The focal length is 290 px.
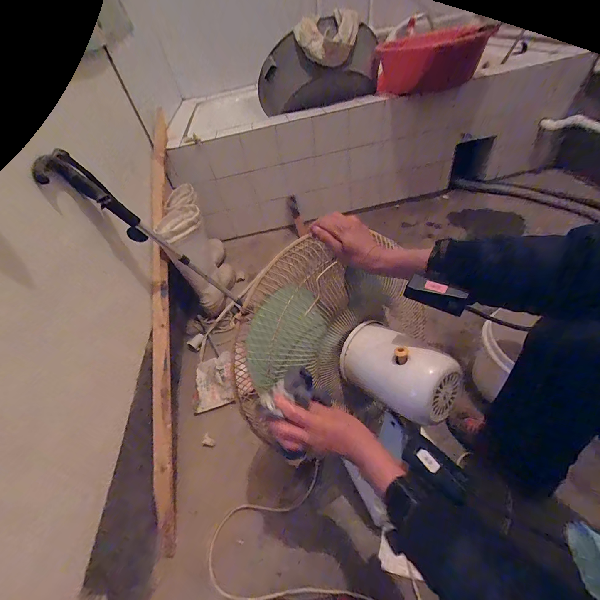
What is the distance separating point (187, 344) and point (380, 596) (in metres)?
0.807

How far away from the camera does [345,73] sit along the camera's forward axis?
1.046m

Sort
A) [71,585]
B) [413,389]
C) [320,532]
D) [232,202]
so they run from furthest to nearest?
[232,202]
[320,532]
[71,585]
[413,389]

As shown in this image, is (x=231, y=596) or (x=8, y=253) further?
(x=231, y=596)

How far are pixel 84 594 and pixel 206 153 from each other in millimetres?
1285

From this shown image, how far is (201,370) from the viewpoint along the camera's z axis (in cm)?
91.7

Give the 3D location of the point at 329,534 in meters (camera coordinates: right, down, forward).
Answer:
(0.065, 0.515, 0.632)

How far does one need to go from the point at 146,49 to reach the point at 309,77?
0.970m

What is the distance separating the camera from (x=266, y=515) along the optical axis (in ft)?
2.169

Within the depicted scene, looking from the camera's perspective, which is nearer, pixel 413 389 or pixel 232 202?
pixel 413 389

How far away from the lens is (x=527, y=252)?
0.324m

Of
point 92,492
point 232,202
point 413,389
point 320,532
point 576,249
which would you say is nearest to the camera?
point 576,249

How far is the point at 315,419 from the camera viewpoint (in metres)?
0.390

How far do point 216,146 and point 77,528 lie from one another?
1.197 metres

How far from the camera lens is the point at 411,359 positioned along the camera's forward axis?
0.388 m

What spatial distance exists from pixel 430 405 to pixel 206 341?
813mm

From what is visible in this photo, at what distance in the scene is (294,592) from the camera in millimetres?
571

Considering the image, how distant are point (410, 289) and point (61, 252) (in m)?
0.662

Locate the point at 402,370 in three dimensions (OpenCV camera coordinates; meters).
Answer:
(0.140, 0.097, 0.394)

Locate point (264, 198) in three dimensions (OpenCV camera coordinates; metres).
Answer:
(-0.165, -0.479, 1.355)

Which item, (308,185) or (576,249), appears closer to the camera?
(576,249)

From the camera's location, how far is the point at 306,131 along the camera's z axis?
1.185 meters

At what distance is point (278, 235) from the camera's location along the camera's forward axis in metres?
1.427
